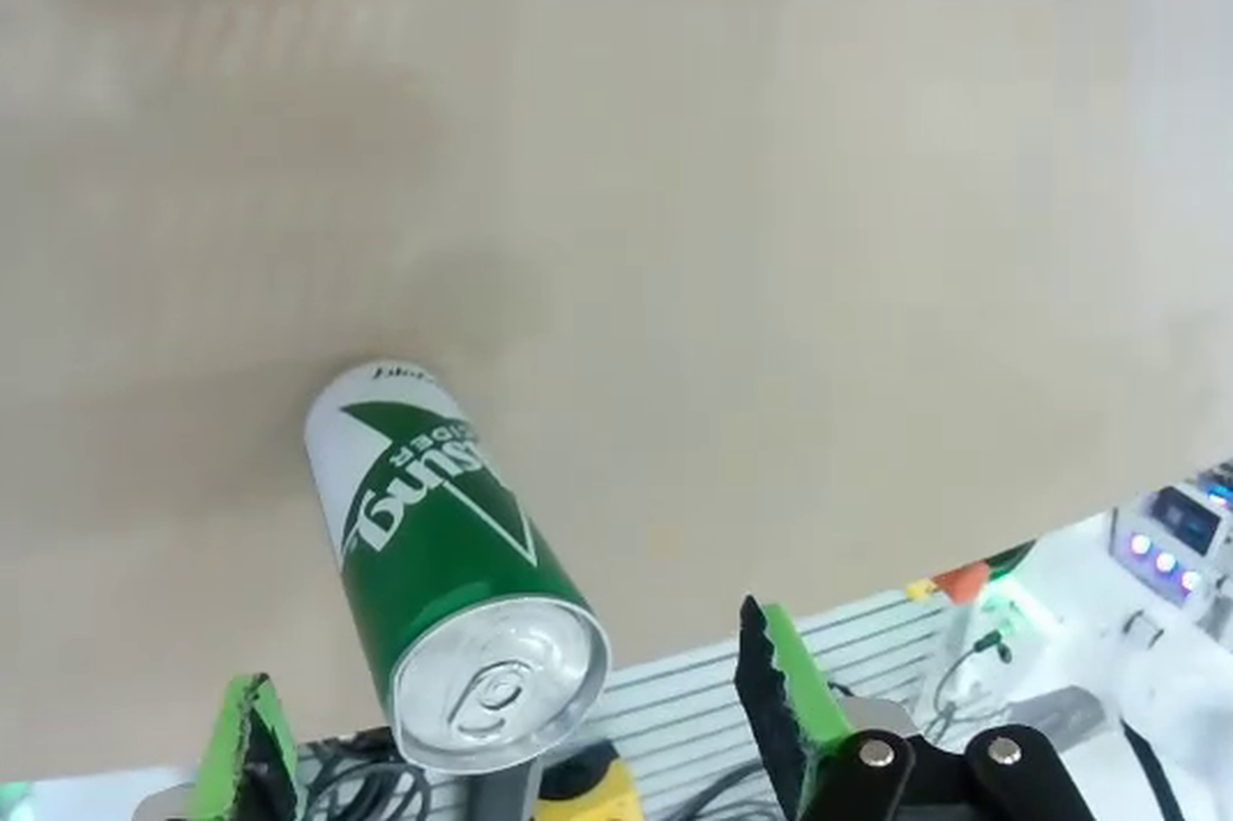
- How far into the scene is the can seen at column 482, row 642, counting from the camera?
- 6.5 inches or so.
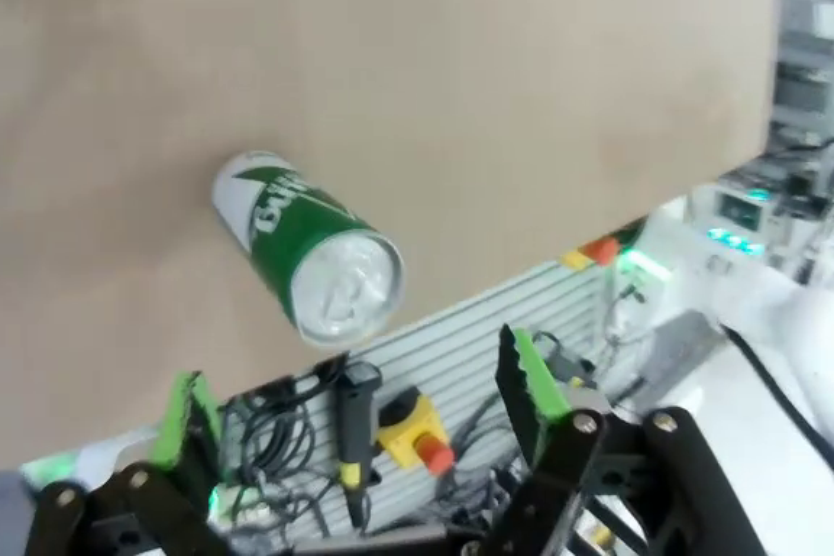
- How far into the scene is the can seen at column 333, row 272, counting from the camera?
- 7.9 inches or so.
